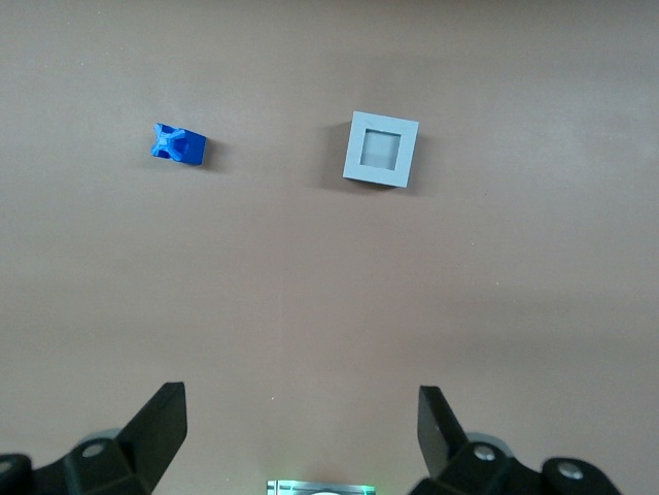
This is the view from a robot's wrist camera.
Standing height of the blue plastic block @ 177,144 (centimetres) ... 8.9
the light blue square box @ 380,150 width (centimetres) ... 8.9
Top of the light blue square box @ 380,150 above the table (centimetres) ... 7.9
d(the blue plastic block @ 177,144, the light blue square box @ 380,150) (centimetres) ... 28.3
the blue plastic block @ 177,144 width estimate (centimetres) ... 4.5
